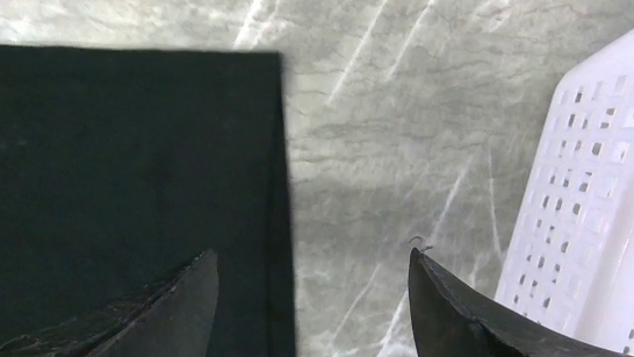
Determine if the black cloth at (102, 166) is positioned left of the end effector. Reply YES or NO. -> YES
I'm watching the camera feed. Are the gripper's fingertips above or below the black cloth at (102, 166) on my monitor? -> below
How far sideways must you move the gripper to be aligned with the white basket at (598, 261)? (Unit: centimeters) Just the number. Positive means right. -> 7.3
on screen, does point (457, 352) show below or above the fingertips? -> below
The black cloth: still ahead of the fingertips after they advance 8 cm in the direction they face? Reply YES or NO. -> NO
